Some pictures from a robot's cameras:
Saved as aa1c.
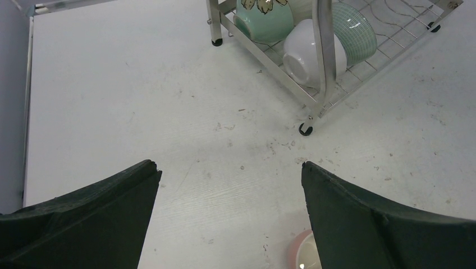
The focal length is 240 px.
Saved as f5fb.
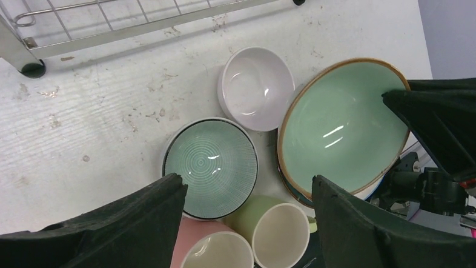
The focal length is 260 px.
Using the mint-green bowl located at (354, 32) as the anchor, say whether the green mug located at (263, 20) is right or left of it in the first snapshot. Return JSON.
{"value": "left"}
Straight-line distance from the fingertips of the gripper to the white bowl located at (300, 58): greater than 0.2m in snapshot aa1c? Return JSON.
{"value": true}
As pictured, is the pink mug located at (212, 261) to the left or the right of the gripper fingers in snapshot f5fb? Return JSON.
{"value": "left"}
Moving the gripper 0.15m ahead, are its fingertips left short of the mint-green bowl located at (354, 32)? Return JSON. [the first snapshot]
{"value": true}
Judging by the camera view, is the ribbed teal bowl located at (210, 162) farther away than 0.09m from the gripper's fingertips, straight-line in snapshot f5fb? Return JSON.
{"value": true}
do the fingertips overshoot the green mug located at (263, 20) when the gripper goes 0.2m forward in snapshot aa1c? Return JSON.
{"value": false}
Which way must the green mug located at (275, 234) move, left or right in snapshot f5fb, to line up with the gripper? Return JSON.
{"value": "left"}
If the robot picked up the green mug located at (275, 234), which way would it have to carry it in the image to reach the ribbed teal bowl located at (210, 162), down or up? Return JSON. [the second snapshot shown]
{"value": "up"}
